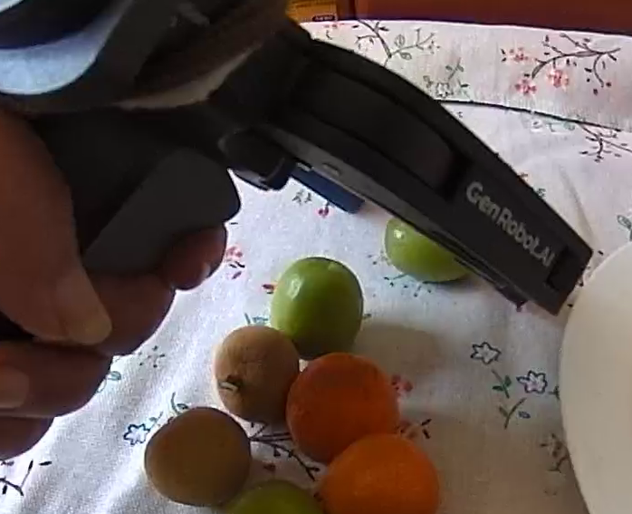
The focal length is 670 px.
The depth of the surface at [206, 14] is 10.8 centimetres.
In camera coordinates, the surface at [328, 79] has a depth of 12.4 centimetres.
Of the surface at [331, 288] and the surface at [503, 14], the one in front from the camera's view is the surface at [331, 288].
